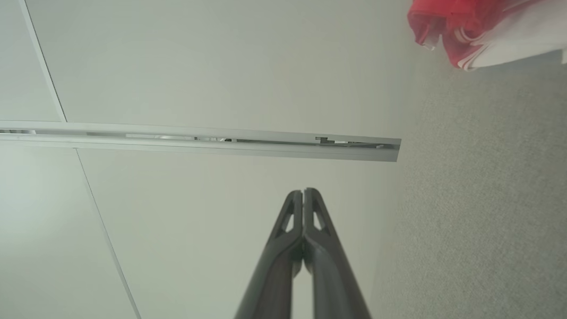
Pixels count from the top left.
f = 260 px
> What is the Euclidean distance between the surface at (68, 260) and the surface at (513, 140)?
around 121.4 cm
> How far does the camera sit from the surface at (462, 215)?
around 23.2 cm
> Is the surface at (35, 84) or is the surface at (68, 260) the farther one from the camera?
the surface at (68, 260)
